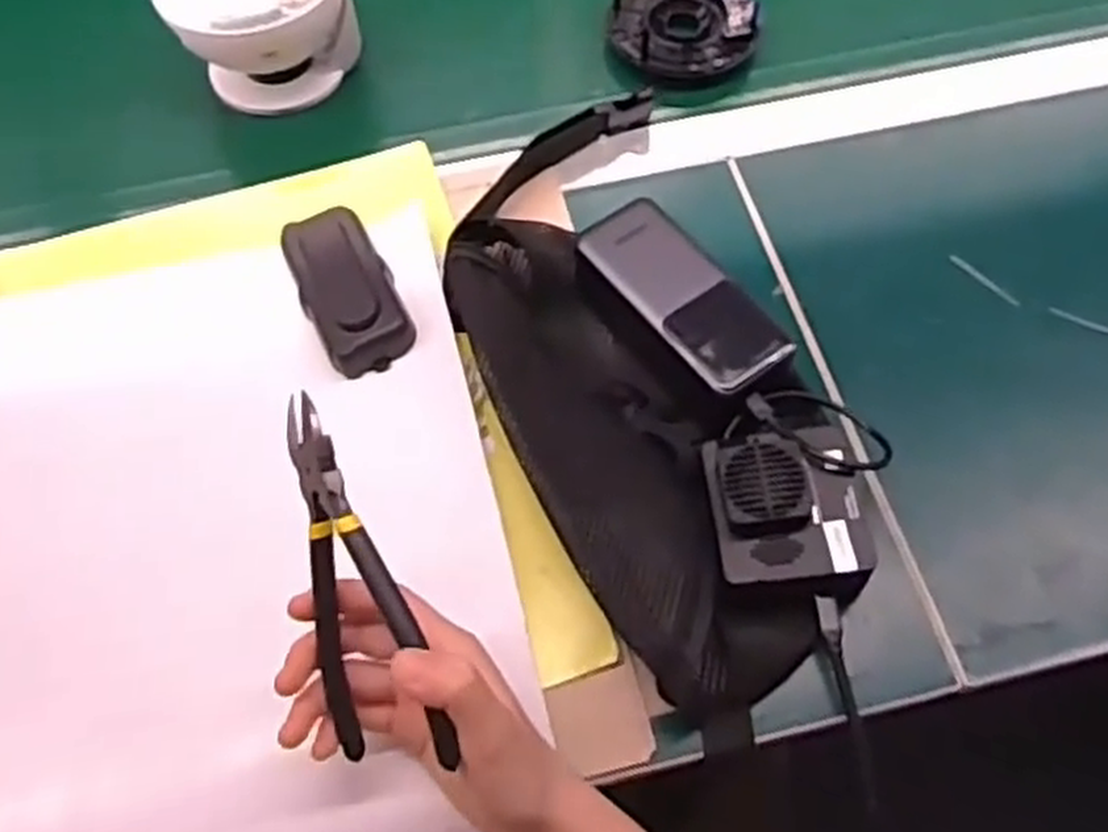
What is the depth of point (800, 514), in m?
0.475
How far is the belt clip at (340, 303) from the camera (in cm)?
58.8
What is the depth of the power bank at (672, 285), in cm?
53.9
